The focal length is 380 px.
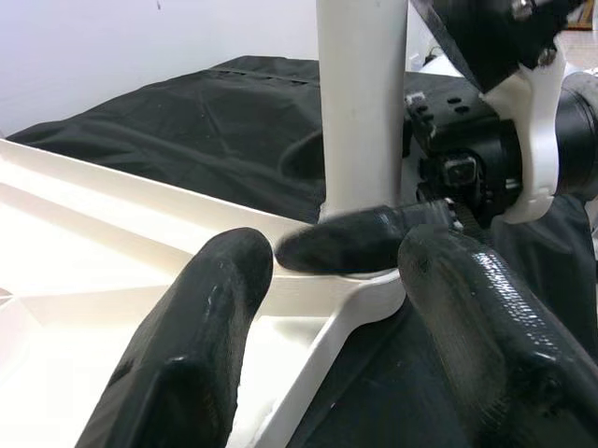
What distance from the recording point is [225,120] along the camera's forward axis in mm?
492

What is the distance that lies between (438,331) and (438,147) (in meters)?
0.101

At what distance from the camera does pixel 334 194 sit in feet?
0.623

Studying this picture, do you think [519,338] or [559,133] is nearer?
[519,338]

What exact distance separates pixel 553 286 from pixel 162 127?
0.456 meters

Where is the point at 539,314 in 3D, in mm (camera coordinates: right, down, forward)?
(38, 15, 60)

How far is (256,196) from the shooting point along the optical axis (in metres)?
0.340

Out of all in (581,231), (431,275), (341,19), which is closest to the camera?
(431,275)

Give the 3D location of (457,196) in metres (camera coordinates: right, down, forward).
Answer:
(0.067, -0.012, 0.163)

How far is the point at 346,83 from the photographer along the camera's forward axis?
15.9 cm

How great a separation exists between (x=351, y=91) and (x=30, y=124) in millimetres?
524

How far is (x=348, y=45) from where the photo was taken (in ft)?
0.496

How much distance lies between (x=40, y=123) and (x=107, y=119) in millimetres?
76

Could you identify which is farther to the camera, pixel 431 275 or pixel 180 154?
pixel 180 154

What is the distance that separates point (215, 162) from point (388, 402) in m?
0.300

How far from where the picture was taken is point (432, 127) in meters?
0.159

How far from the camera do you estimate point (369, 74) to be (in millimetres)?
155

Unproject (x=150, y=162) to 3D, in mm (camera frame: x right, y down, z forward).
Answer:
(-163, -66, 406)

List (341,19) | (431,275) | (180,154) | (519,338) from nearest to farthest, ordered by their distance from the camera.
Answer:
(519,338) → (431,275) → (341,19) → (180,154)

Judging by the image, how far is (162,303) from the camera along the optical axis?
68mm

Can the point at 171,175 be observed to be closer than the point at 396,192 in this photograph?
No

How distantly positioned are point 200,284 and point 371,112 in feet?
0.399

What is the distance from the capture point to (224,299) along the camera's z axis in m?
0.067
